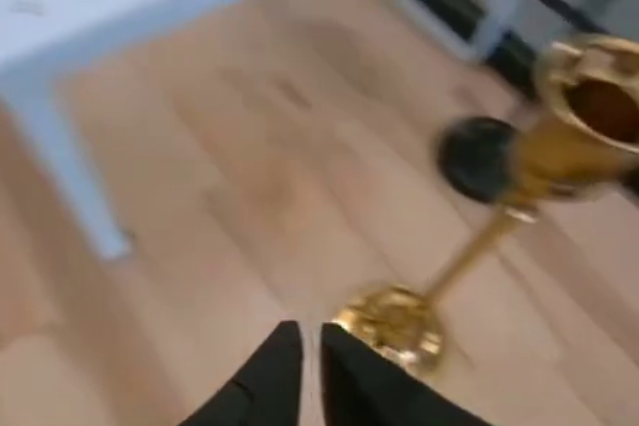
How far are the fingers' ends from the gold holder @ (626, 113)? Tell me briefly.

The gold holder @ (626, 113) sits 86 mm from the gripper's fingertips.

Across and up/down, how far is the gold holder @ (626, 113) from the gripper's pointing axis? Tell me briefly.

Go 69 mm to the right and 50 mm up.

